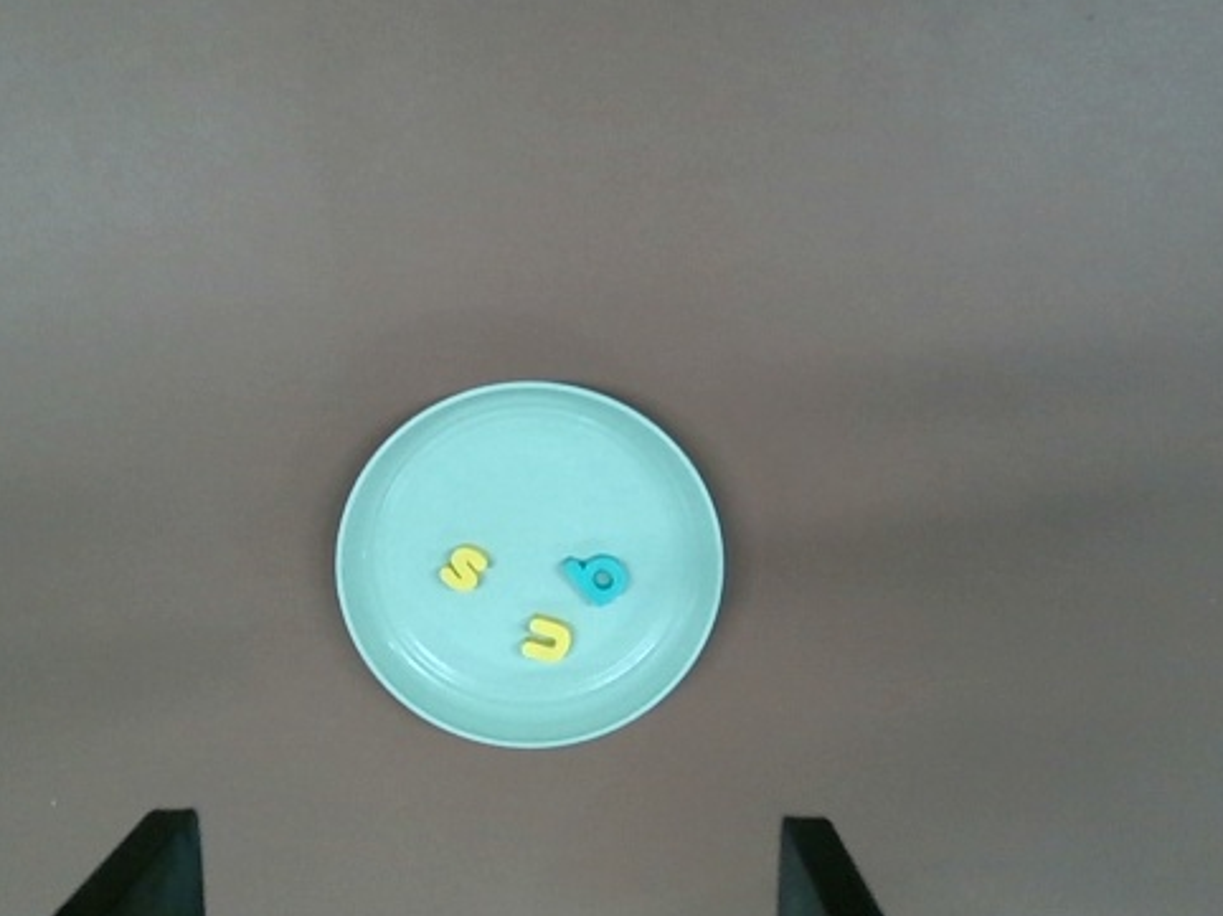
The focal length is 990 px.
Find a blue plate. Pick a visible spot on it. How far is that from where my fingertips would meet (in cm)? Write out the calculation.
Where the fingertips would meet: pixel (499, 838), depth ≈ 16.4 cm
Blue plate: pixel (526, 534), depth ≈ 52.2 cm
Ahead = object depth − fingertip depth = 52.2 − 16.4 = 35.8 cm
Right of the fingertips ≈ -0.9 cm
Down from the fingertips ≈ -3.2 cm
Total distance = √(ahead² + right² + down²) = √(35.8² + (-0.9)² + (-3.2)²) = 36.0 cm
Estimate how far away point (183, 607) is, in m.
0.533
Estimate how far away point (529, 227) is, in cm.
48.5
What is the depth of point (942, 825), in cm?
57.2
